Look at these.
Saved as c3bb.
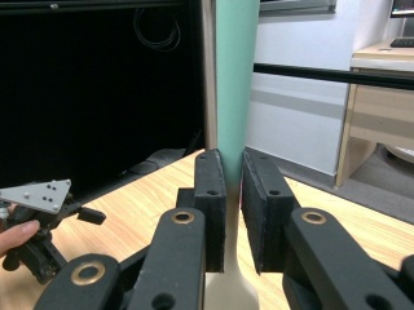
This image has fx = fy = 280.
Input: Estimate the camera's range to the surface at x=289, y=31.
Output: 4.9 feet
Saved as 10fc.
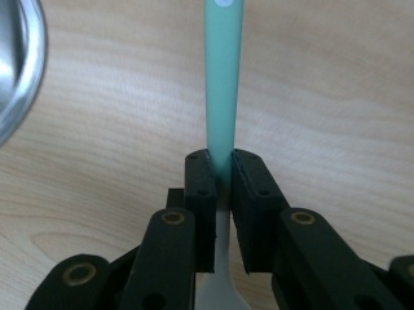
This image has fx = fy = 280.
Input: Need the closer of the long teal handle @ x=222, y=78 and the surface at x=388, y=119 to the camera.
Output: the long teal handle @ x=222, y=78
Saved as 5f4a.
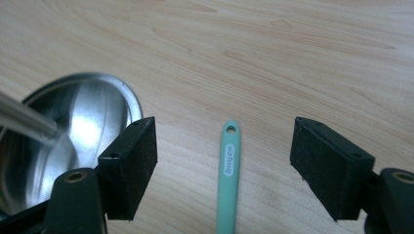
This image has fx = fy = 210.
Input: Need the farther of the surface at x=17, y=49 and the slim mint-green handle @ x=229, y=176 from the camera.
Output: the surface at x=17, y=49
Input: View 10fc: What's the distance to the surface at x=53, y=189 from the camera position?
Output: 0.5 feet
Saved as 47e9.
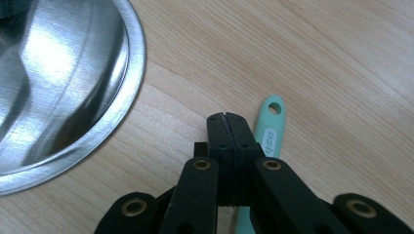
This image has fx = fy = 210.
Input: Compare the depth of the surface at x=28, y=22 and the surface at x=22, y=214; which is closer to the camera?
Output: the surface at x=22, y=214
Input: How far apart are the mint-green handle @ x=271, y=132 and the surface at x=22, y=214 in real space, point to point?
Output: 0.4 feet
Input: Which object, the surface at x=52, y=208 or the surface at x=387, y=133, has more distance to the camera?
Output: the surface at x=387, y=133
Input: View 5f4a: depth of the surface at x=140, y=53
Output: 0.7 feet
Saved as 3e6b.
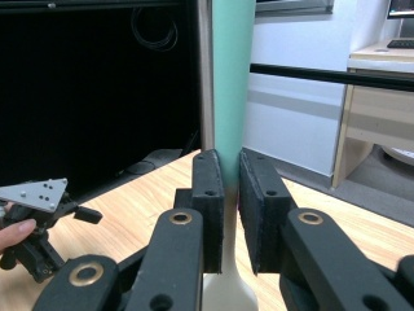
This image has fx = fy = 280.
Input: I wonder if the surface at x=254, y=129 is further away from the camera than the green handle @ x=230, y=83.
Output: yes
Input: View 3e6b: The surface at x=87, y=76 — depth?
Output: 4.5 feet
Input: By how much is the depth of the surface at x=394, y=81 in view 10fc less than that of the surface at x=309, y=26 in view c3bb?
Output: 4.1 feet
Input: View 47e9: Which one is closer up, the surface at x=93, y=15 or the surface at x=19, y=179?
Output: the surface at x=19, y=179
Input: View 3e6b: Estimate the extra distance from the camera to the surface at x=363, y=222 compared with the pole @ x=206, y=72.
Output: 1.1 feet
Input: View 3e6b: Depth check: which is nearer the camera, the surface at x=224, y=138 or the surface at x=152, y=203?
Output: the surface at x=224, y=138
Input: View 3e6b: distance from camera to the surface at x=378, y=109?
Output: 4.4 feet
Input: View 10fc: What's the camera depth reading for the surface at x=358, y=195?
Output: 0.5 feet
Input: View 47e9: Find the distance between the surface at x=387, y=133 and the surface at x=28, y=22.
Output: 0.7 feet
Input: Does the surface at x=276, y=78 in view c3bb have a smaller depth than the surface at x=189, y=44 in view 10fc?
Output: no
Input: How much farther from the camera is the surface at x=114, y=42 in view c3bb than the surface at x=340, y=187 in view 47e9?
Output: 4.2 feet
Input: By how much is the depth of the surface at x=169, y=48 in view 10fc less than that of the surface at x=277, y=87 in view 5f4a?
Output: 0.1 feet
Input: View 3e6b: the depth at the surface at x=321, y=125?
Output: 5.1 feet
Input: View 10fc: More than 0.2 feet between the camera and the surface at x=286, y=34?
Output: yes
